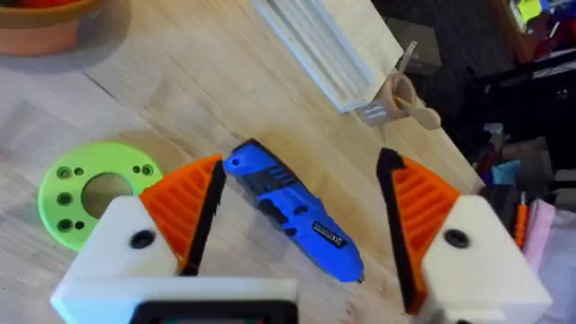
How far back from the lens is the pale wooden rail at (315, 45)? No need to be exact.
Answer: 40 centimeters
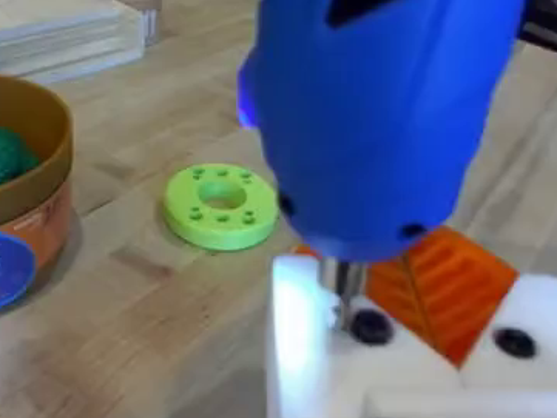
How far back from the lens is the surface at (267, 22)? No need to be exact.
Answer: 13 centimeters
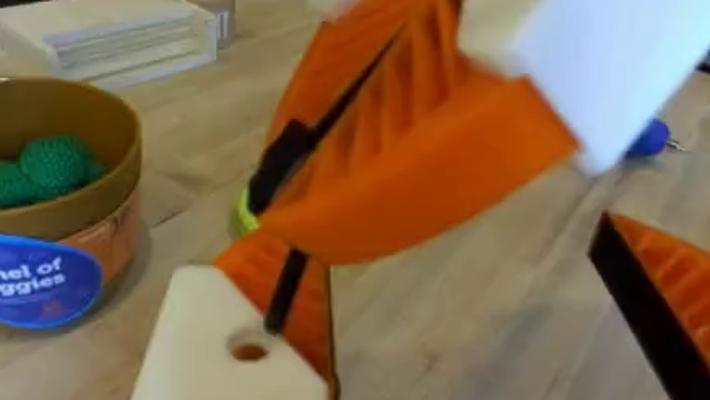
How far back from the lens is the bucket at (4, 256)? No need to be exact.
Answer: 28 centimeters
